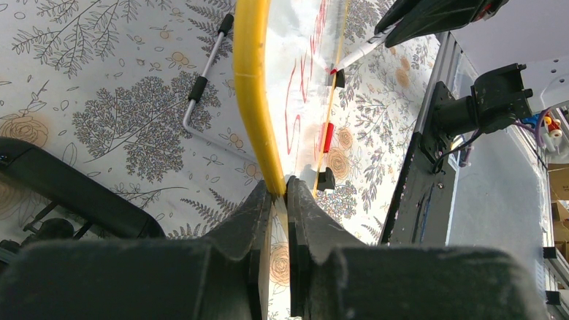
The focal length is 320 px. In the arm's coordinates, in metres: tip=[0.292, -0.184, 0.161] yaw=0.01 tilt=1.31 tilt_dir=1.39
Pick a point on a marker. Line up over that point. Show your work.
Marker: pixel (377, 39)
Going straight down, the gripper lands at: (181, 224)
Gap right in the picture: about 0.119 m
Gap up in the picture: about 0.161 m
Picture right, in the arm's axes = (cos(yaw), sin(yaw)) = (cos(0.01), sin(0.01)) = (1.000, 0.010)
Picture up, in the arm's axes = (-sin(yaw), cos(yaw)) = (-0.010, 1.000)
Move = gap right * picture right + gap up * picture up = 0.119 * (1.000, 0.010) + 0.161 * (-0.010, 1.000) = (0.117, 0.162) m
Target = tip + move = (0.292, -0.184) + (0.117, 0.162) = (0.409, -0.022) m
Distance to move = sqrt(0.117^2 + 0.162^2) = 0.200 m
Lined up to begin with (within 0.02 m)? 0.200 >= 0.02, so no
